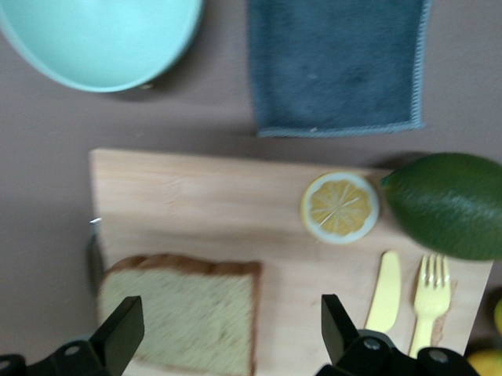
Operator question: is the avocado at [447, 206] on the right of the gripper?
Yes

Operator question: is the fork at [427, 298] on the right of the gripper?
Yes

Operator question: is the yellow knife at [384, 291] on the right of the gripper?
Yes

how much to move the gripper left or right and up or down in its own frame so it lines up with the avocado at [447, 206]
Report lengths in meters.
Right by 0.123 meters, up by 0.049 meters

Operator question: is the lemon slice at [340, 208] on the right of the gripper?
Yes

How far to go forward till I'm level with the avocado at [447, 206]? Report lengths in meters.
0.013 meters

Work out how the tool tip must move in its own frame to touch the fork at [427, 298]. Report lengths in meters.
Right by 0.152 meters, down by 0.037 meters, forward by 0.073 meters

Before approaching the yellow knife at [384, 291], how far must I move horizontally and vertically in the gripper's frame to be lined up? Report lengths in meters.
Right by 0.121 meters, down by 0.036 meters

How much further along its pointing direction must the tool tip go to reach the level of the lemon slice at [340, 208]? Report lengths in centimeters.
7.5 centimeters

